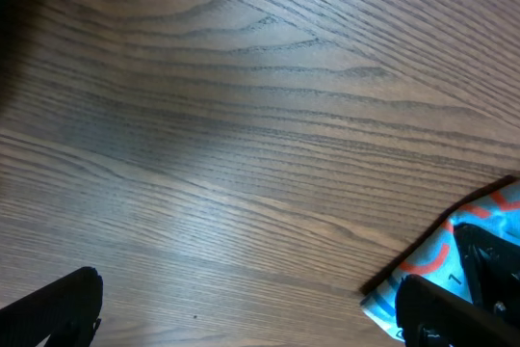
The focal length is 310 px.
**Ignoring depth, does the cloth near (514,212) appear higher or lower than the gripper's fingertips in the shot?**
In the shot, the cloth near (514,212) appears higher than the gripper's fingertips.

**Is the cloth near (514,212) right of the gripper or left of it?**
Right, no doubt.

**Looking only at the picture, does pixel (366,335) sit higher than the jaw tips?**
No.

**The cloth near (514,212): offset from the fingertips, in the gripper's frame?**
You'd move 22.0 cm to the right, 7.0 cm down and 14.8 cm forward.

